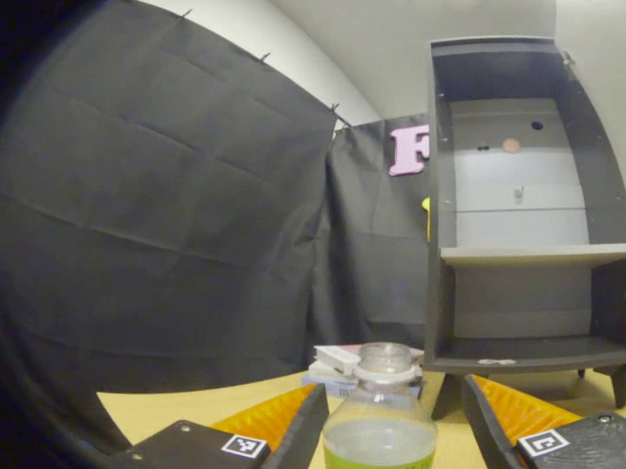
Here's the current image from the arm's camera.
Determine the distance from the spot at pixel (195, 121) to the grey cabinet at (528, 216).
Answer: around 1249mm
From the camera's viewpoint, is the grey cabinet at (528, 216) closer in than the spot at pixel (459, 96)? Write 1 for yes and 0 for no.
Answer: 1
Quick one: depth of the spot at pixel (440, 241)?
Answer: around 461mm
Taking the spot at pixel (588, 348) as the reference, how far behind it is the spot at pixel (400, 286) in depth?
Answer: around 763mm
Where along the depth axis is the spot at pixel (208, 375), counting from the camera?
Answer: around 904mm
The spot at pixel (588, 348) to the spot at pixel (314, 85), how far?
Answer: around 2589mm
How far does the camera sit from the spot at pixel (195, 121)?
Answer: around 996mm
